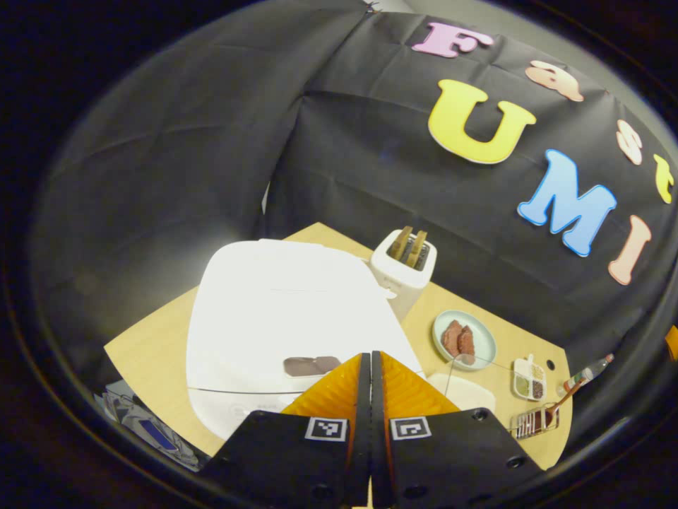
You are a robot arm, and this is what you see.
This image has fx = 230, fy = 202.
Seen from the camera, the pale plate seen at x=482, y=341 lies at a depth of 53.4 cm.
The distance from the white toaster seen at x=404, y=269 to the pale plate seen at x=482, y=341 is 39.5 cm.
The distance from the camera to the spot at pixel x=431, y=222 is 74.6 cm.
In this photo, of the spot at pixel x=339, y=423 and the white toaster seen at x=404, y=269, the more distant one is the white toaster seen at x=404, y=269.
The spot at pixel x=459, y=230 has a depth from the camera of 70.6 cm.
